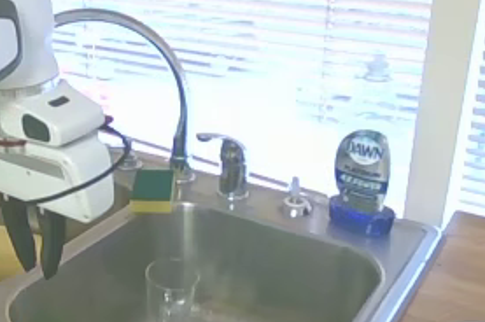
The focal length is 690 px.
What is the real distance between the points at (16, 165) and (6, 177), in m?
0.026
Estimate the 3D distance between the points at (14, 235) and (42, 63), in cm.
20.4
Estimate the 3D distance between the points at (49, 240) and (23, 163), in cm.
8.5
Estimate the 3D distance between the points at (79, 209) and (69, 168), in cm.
4.3
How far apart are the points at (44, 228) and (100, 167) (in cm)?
10.6
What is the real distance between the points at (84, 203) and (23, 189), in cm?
8.6
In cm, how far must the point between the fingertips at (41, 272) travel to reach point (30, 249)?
2.8
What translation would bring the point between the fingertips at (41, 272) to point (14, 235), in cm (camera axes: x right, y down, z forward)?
-2.5, -4.1, -1.6
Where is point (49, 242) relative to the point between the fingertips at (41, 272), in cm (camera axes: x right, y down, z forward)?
1.7, -3.6, -5.1
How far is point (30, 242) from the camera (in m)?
0.748
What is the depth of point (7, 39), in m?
0.552
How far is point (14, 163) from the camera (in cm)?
67.0
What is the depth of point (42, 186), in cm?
65.6
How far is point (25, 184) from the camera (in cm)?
67.2
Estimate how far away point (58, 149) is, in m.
0.602
